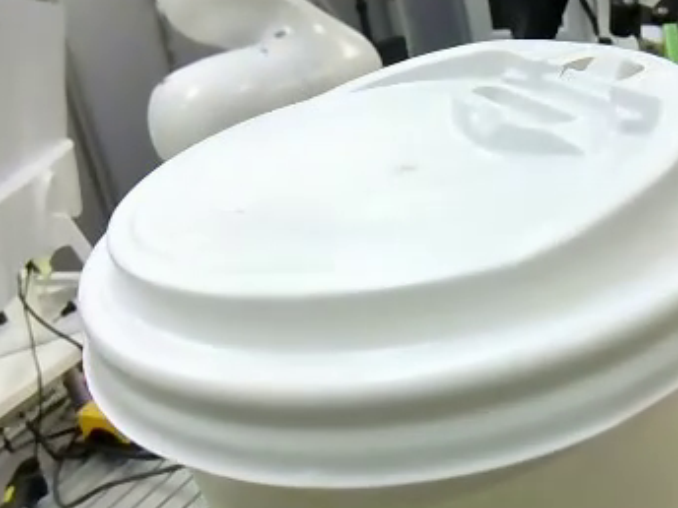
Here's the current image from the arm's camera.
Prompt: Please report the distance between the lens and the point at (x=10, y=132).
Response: about 865 millimetres

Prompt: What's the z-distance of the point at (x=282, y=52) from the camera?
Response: about 633 millimetres

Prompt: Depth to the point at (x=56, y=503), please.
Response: about 740 millimetres

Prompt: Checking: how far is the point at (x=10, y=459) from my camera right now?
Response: about 796 millimetres

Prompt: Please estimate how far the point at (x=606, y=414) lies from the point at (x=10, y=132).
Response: about 942 millimetres

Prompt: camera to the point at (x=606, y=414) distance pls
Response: about 59 millimetres

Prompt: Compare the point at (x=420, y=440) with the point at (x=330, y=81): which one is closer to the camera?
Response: the point at (x=420, y=440)

